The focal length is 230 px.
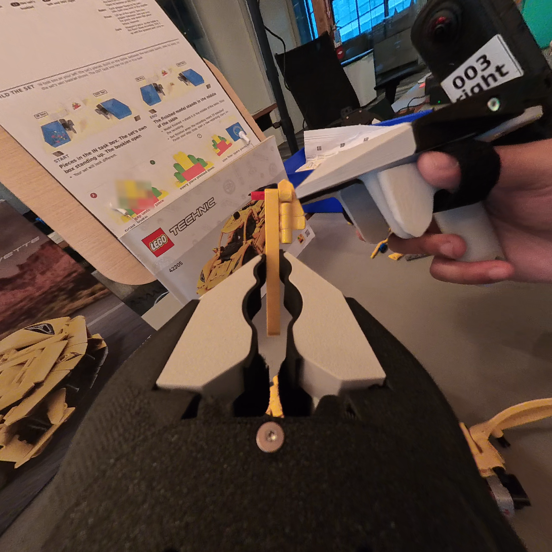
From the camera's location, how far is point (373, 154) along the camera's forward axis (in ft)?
0.40

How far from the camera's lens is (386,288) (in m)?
0.30

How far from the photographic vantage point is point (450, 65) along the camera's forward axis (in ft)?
0.54

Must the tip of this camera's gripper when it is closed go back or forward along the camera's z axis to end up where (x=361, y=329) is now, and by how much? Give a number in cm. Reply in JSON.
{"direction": "back", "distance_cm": 7.2}

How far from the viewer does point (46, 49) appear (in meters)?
0.28

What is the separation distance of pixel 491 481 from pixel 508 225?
16.3cm

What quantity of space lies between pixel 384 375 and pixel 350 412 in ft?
0.05

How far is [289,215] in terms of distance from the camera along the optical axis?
0.14 meters

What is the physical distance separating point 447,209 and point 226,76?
16.230 feet

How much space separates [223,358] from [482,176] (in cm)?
15.3

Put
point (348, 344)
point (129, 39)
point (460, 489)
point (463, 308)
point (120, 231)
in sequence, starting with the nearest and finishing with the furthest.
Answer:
1. point (460, 489)
2. point (348, 344)
3. point (463, 308)
4. point (120, 231)
5. point (129, 39)

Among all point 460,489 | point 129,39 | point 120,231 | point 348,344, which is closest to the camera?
point 460,489

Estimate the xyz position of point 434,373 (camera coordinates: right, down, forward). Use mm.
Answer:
(146, 89, 213)

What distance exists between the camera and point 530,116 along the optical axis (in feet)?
0.41

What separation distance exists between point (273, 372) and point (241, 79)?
5.05m

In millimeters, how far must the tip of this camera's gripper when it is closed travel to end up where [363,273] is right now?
226

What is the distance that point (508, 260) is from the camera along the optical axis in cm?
16.3

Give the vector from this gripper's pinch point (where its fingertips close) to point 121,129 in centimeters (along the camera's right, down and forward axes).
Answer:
(-20.4, -17.8, 15.2)

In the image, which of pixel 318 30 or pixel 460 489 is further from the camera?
pixel 318 30

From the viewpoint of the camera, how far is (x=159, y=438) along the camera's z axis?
49mm

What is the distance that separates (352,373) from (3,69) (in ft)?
1.49

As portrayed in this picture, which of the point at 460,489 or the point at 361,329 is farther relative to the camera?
the point at 361,329

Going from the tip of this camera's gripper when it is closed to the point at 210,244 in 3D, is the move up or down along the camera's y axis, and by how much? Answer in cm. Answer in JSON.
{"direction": "up", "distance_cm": 2.8}

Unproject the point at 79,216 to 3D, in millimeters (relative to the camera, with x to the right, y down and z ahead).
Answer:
(-234, -71, 275)

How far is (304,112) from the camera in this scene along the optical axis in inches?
44.40

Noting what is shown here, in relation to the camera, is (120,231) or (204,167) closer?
(120,231)

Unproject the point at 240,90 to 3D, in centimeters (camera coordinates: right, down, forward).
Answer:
(-60.8, -317.0, 396.8)
